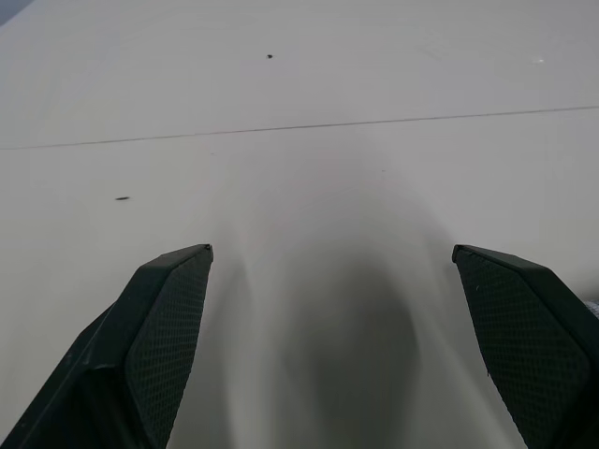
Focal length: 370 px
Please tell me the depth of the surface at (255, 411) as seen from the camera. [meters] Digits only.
0.093
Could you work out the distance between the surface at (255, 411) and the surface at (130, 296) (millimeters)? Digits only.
47
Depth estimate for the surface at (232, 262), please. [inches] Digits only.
4.9
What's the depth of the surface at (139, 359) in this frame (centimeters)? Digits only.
6.1
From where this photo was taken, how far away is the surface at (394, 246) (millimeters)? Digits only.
125
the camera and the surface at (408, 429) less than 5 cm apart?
No
